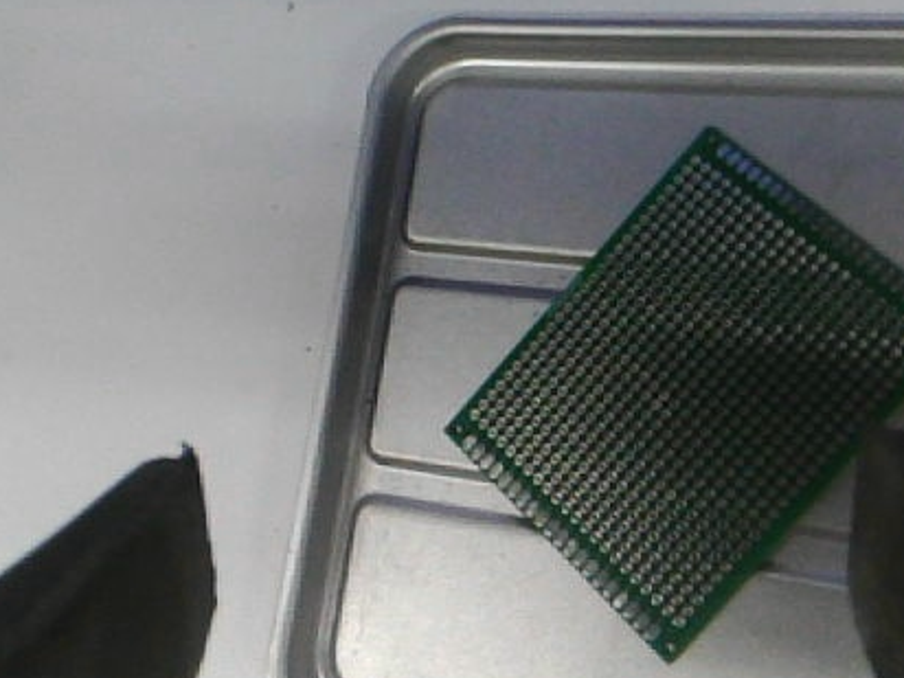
Could you tell me how far to the left or right the green perforated circuit board at 698,385 is from the fingers? In inches, please.
right: 1.3 inches
Would a 1 inch advance of the TCP along its approach vector fall short of the green perforated circuit board at 698,385? True or false?
true
